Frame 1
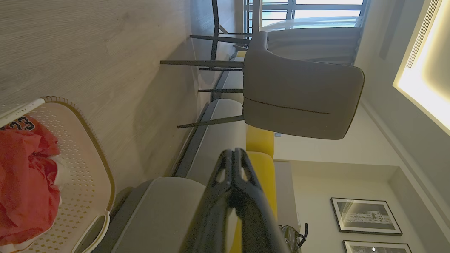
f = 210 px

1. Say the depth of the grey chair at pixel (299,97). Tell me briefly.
Close to 0.9m.
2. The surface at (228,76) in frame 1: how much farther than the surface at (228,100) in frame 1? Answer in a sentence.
I'd say 0.3m.
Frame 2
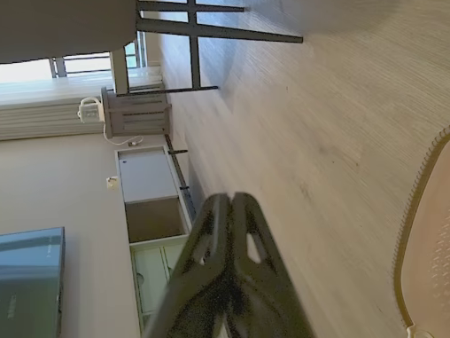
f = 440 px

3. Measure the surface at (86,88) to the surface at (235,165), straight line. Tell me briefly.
Somewhere around 2.1m.
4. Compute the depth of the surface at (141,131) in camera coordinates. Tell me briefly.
Estimated at 3.1m.
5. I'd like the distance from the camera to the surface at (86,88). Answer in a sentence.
The surface at (86,88) sits about 3.4m away.
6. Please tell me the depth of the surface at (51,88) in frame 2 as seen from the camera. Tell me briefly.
Depth: 3.4m.
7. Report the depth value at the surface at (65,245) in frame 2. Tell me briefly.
Looks like 2.5m.
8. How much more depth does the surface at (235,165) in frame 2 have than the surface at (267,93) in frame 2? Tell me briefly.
0.5m more distance.
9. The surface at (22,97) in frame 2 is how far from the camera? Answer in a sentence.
It's 3.3m away.
